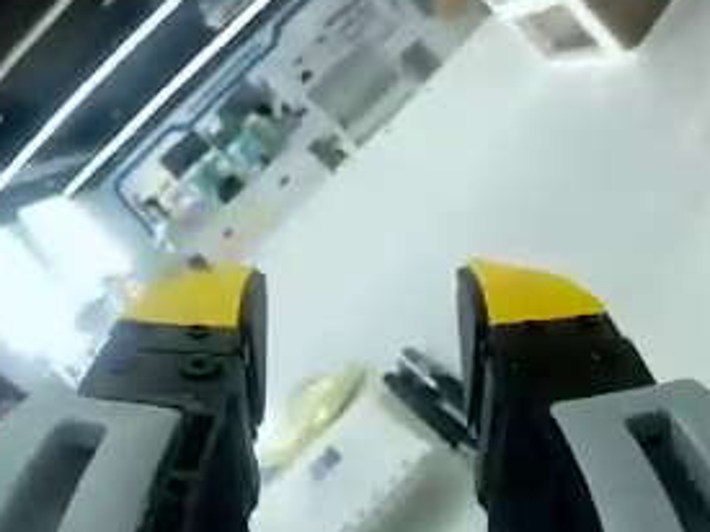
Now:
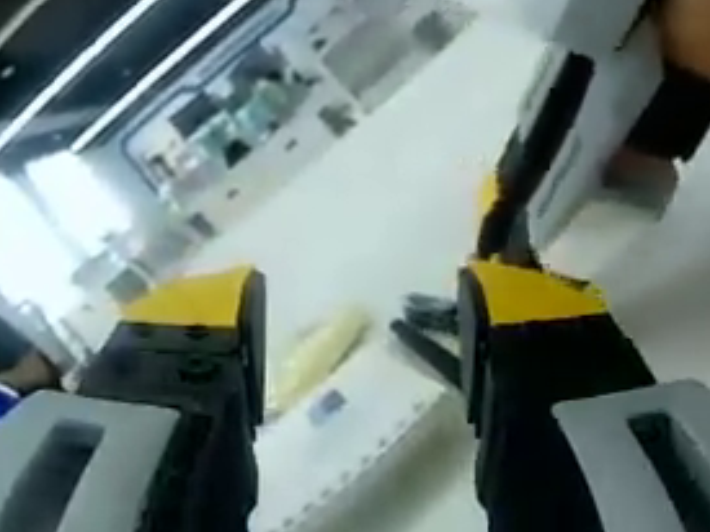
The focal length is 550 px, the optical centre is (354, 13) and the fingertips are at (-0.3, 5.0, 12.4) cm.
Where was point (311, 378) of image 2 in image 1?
[310, 432]
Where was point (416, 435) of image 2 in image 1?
[412, 483]
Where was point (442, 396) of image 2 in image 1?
[434, 451]
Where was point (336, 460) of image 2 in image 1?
[335, 514]
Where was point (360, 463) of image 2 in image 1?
[358, 515]
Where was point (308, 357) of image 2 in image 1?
[307, 409]
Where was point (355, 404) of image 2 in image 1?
[351, 461]
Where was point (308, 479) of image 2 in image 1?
out of view
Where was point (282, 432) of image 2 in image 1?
[283, 486]
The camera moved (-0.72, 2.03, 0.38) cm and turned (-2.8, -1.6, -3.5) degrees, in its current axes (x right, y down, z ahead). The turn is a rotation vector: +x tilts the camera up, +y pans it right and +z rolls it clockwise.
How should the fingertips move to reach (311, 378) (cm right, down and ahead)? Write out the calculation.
In image 1: (310, 432)
Lens distortion: too large to triangulate
Estimated depth ≈ 22.8 cm
Right of the camera ≈ -2.2 cm
Down from the camera ≈ 18.0 cm
Offset = (right, down, depth) - fingertips = (-2.2, 18.0, 22.8) - (-0.3, 5.0, 12.4) = (-1.9, 13.0, 10.4) cm
Would closing now pinch that exact spot? no
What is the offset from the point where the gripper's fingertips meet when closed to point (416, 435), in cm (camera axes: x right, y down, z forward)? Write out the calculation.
In image 1: (412, 483)
Lens distortion: too large to triangulate
Estimated depth ≈ 13.5 cm
Right of the camera ≈ 2.0 cm
Down from the camera ≈ 13.3 cm
Offset = (right, down, depth) - fingertips = (2.0, 13.3, 13.5) - (-0.3, 5.0, 12.4) = (2.3, 8.3, 1.1) cm
Would closing now pinch that exact spot? no
